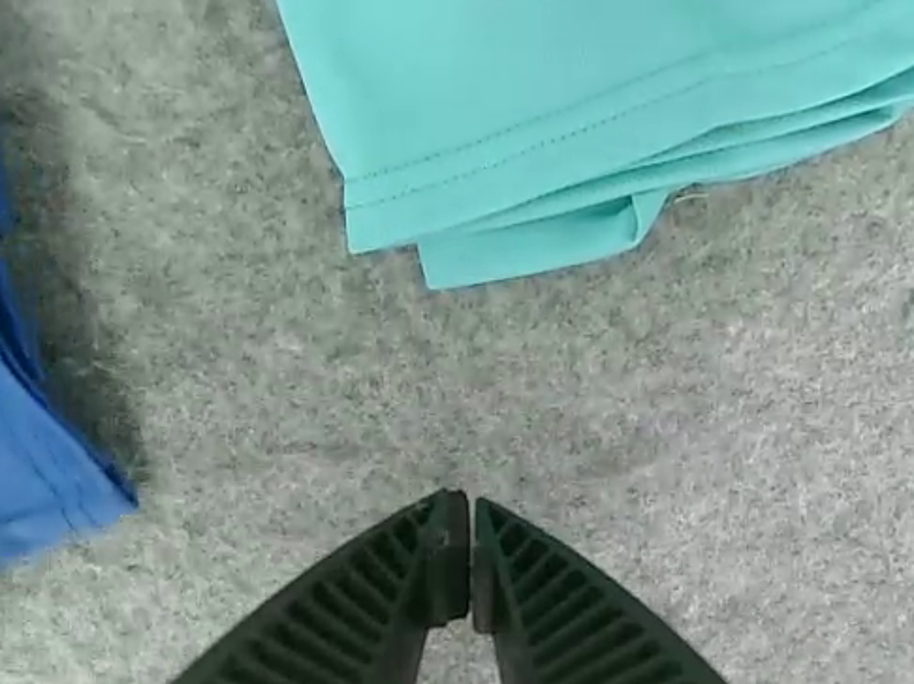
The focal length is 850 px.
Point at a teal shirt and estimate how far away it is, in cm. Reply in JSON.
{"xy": [623, 79], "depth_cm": 18.9}
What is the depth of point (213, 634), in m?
0.26
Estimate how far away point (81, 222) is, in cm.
22.4
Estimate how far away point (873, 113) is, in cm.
19.4
